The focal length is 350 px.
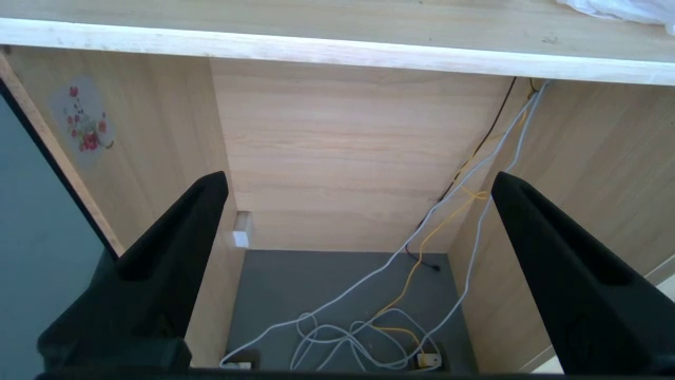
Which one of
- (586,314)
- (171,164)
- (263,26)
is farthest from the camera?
(171,164)

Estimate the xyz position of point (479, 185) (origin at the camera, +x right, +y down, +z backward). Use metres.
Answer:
(0.405, -0.045, -1.027)

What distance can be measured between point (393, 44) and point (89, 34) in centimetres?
19.9

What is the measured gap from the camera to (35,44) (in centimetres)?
22.8

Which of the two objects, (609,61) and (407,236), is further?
(407,236)

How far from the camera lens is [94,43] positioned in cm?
23.0

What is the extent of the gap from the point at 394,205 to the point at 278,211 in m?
0.35

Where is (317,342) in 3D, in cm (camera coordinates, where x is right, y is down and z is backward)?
(-6.6, 42.2, -105.3)

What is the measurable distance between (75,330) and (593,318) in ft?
0.37

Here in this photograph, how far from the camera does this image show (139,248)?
0.09m

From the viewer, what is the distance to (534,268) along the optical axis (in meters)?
0.11

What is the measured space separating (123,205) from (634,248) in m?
0.76

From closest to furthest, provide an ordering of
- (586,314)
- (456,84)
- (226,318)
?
1. (586,314)
2. (456,84)
3. (226,318)

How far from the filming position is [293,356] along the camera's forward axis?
1027 mm

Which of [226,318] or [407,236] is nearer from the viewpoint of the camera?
[226,318]

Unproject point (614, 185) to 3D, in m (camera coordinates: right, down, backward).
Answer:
(0.478, -0.028, -0.616)

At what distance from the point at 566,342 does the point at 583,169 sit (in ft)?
2.37

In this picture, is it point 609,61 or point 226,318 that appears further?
point 226,318

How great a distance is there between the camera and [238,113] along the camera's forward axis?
2.704 ft

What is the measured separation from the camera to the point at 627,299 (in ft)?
0.26

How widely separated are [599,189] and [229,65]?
76.8 cm

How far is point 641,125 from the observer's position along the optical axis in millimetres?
570

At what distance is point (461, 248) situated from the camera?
1.16 meters
